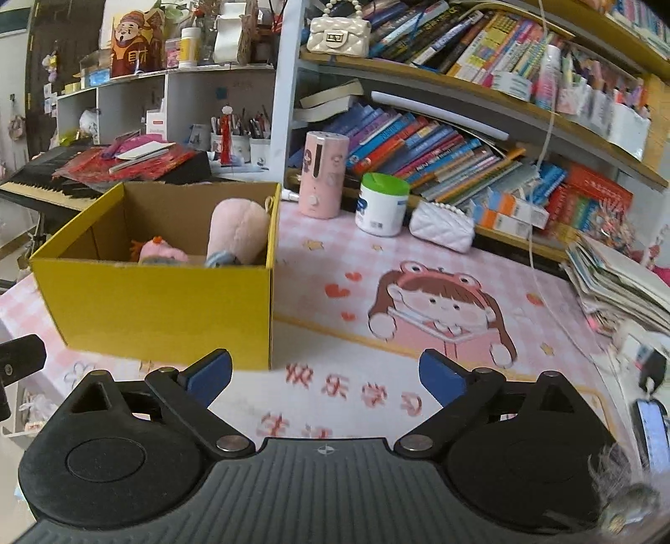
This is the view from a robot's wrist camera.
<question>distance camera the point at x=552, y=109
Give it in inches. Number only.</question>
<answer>17.8</answer>
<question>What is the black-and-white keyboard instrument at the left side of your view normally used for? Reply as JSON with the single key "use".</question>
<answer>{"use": "playing music"}</answer>
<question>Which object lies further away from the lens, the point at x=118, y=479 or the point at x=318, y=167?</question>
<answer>point at x=318, y=167</answer>
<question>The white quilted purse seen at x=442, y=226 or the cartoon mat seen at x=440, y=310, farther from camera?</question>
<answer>white quilted purse</answer>
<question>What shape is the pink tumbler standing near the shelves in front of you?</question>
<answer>Roughly cylindrical</answer>
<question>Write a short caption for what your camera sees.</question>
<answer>A yellow box holding soft toys sits on a cluttered desk with a pink cartoon mat, beside shelves full of books.</answer>
